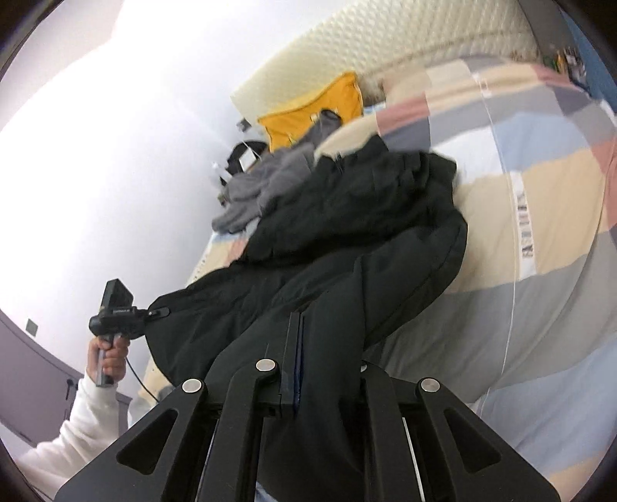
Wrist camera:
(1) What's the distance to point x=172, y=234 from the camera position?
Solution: Approximately 1463 mm.
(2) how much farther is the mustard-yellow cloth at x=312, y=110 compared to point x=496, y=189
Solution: It's 705 mm farther away.
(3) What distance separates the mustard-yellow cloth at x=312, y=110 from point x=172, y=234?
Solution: Looks like 1206 mm.
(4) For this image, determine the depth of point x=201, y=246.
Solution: I'd estimate 1624 mm.
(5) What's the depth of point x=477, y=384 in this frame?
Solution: 199 mm, roughly.
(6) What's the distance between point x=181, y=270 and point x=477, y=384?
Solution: approx 1703 mm
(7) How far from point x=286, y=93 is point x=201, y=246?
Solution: About 1194 mm, straight-line.
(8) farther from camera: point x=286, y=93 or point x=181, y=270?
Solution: My answer is point x=181, y=270.
